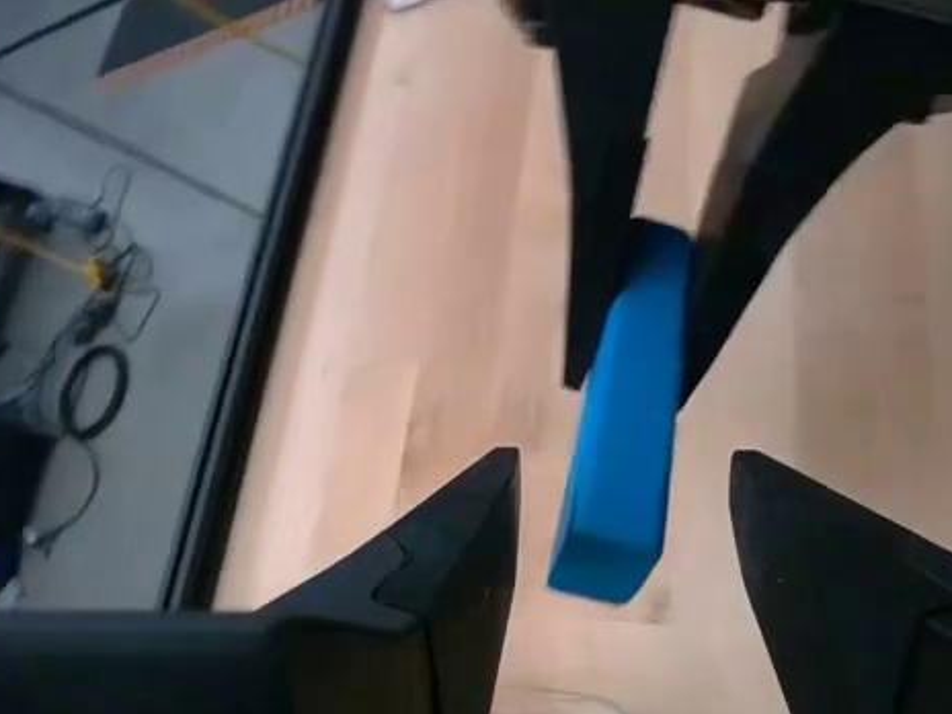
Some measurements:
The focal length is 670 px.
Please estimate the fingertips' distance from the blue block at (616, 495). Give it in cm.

It's 1.4cm.

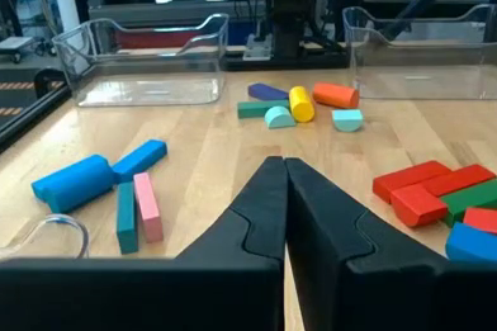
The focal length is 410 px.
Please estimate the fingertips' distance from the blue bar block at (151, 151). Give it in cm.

It's 36.1cm.

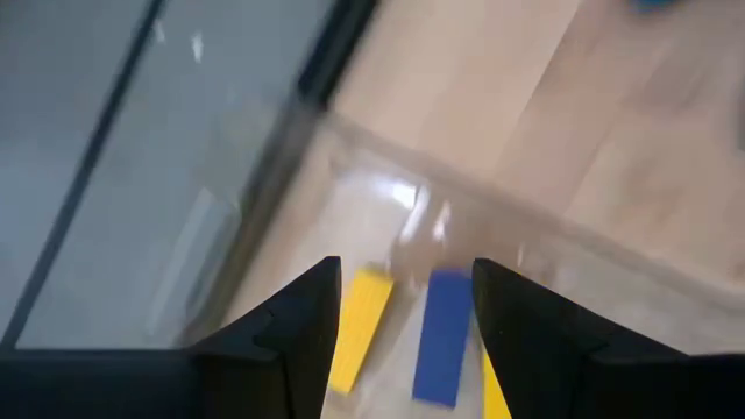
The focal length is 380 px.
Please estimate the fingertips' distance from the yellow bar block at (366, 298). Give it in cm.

It's 11.8cm.

